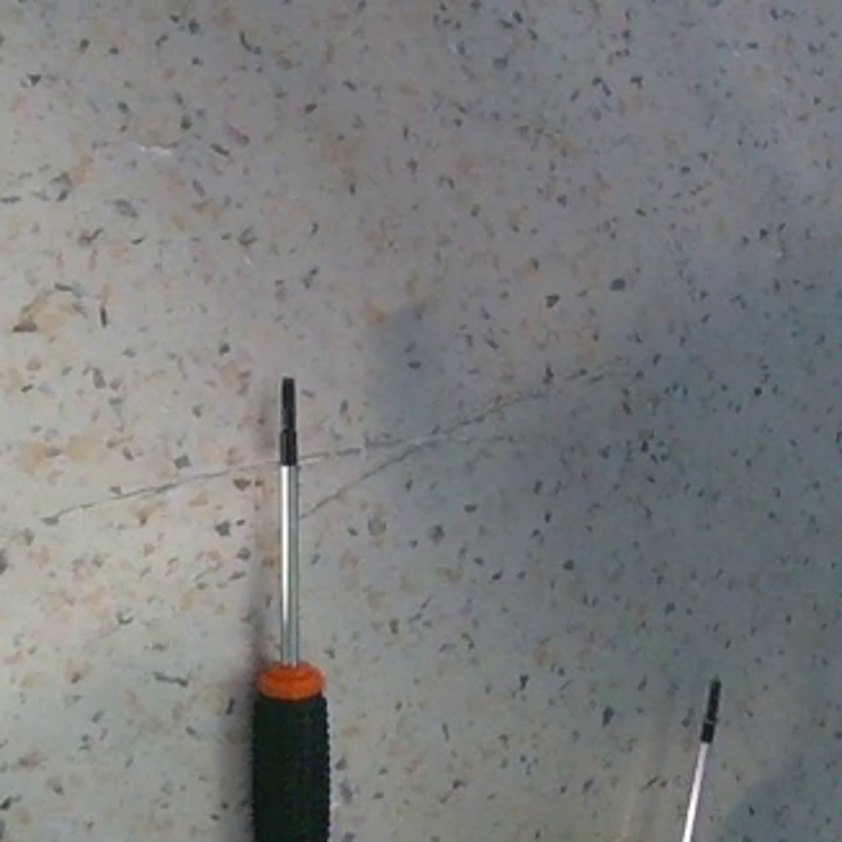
Prompt: how far is the screwdriver @ (292,711) away from the gripper tips
Use cm.
Response: 8.3

